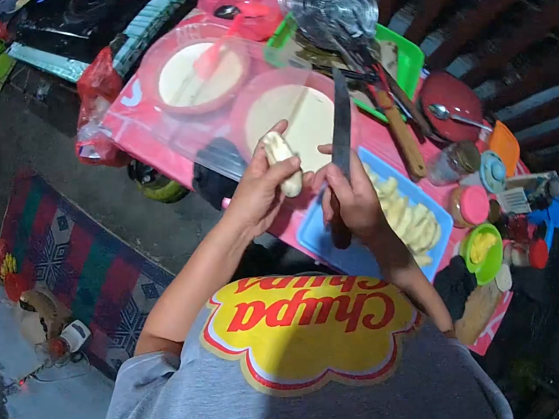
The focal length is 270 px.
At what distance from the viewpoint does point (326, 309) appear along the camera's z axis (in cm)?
23.5

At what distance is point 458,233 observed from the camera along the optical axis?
1.863 ft

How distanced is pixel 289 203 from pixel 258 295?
299mm

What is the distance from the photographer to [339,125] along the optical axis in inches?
11.04

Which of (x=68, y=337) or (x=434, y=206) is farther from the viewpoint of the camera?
(x=68, y=337)

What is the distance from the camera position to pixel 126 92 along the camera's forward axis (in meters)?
0.53

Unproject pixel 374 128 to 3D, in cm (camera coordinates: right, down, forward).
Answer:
(21.8, -18.1, 55.7)

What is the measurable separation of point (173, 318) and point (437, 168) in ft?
1.95

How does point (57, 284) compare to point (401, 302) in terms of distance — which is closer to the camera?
point (401, 302)

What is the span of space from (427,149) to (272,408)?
0.65 meters

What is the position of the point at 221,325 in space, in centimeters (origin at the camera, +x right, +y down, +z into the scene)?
(-5.0, 10.5, 21.9)

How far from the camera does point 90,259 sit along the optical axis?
3.969ft

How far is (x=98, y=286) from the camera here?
3.958 feet

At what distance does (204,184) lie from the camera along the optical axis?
0.51m

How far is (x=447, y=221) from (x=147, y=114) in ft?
2.43

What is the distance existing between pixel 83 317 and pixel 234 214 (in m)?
1.53

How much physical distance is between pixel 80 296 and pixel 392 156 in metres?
1.68

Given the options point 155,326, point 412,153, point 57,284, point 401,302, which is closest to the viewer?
point 401,302

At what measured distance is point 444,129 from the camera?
53.0cm

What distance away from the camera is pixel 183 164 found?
0.52 m

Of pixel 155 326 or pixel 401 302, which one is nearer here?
pixel 401 302

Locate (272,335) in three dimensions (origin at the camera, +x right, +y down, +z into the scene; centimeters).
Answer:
(-0.4, 10.6, 20.9)

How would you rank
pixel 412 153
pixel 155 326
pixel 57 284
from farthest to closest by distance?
pixel 57 284
pixel 412 153
pixel 155 326
